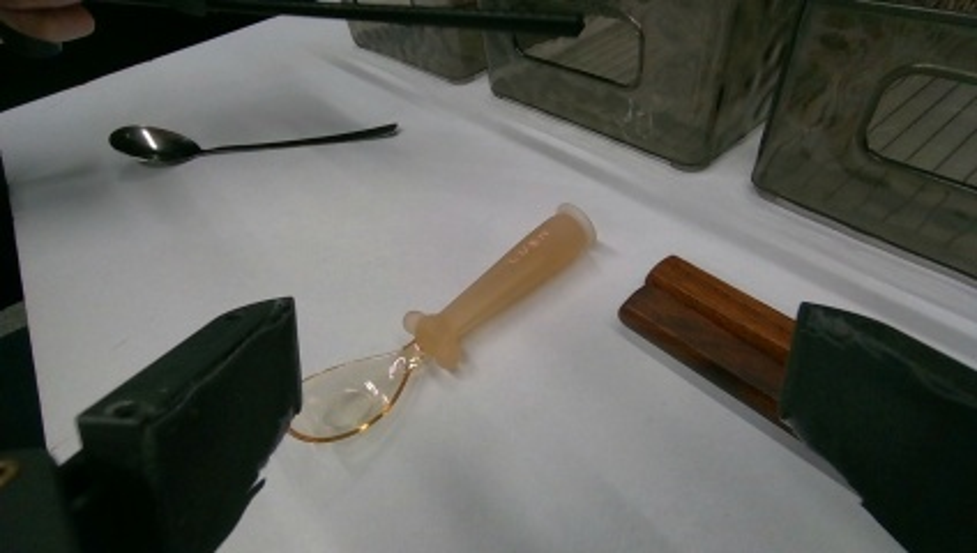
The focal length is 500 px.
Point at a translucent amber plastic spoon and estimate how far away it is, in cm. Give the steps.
Position in the image: (351, 395)
Edge pixels: (291, 434), (592, 229)
Size in pixels = √((592 − 291)² + (434 − 229)²) = 364 px
Real size ≈ 12.9 cm
Distance = focal length × real size ÷ size in pixels = 500 × 12.9 ÷ 364 = 17.7 cm
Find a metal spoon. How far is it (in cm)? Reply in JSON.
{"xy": [160, 146], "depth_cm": 30.9}
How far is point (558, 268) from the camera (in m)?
0.189
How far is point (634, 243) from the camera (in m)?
0.199
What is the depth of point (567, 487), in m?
0.138
